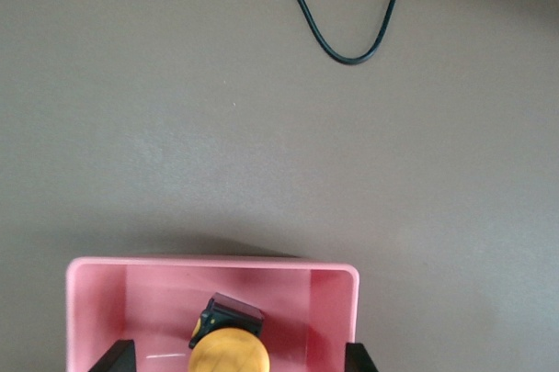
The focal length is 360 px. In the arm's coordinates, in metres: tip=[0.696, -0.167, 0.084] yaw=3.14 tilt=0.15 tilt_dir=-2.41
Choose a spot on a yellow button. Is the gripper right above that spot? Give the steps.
Yellow button: at (229, 362)
Going straight down, the gripper lands at: (243, 346)
Gap right in the image ≈ -0.007 m
Gap up in the image ≈ -0.006 m
Image right, in the arm's axes = (cos(yaw), sin(yaw)) = (cos(3.14), sin(3.14)) = (-1.000, 0.002)
Image up, in the arm's axes = (-sin(yaw), cos(yaw)) = (-0.002, -1.000)
Move = gap right * image right + gap up * image up = -0.007 * (-1.000, 0.002) + (-0.006) * (-0.002, -1.000) = (0.007, 0.006) m
New position = tip + move = (0.696, -0.167) + (0.007, 0.006) = (0.703, -0.161) m
Distance to move = sqrt(0.007^2 + 0.006^2) = 0.009 m
Lined up (within 0.02 m)? 0.009 < 0.02, so yes
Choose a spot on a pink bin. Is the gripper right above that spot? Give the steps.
Pink bin: at (149, 300)
Going straight down, the gripper lands at: (243, 346)
Gap right in the image ≈ -0.060 m
Gap up in the image ≈ 0.006 m
Image right, in the arm's axes = (cos(yaw), sin(yaw)) = (cos(3.14), sin(3.14)) = (-1.000, 0.002)
Image up, in the arm's axes = (-sin(yaw), cos(yaw)) = (-0.002, -1.000)
Move = gap right * image right + gap up * image up = -0.060 * (-1.000, 0.002) + 0.006 * (-0.002, -1.000) = (0.060, -0.006) m
New position = tip + move = (0.696, -0.167) + (0.060, -0.006) = (0.756, -0.173) m
Distance to move = sqrt(0.060^2 + (-0.006)^2) = 0.060 m
Lined up (within 0.02 m)? 0.060 >= 0.02, so no
